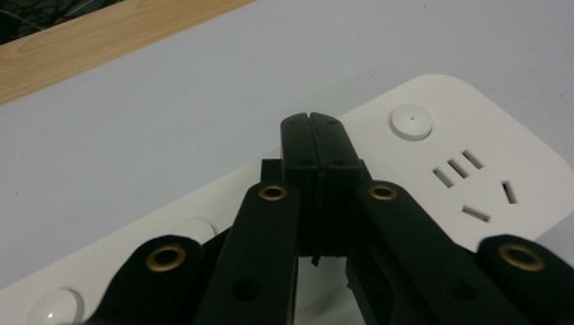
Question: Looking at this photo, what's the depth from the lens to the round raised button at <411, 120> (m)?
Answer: Around 0.116 meters.

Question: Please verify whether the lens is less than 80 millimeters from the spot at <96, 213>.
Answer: nope

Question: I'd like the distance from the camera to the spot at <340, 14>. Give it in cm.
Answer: Roughly 20.5 centimeters.

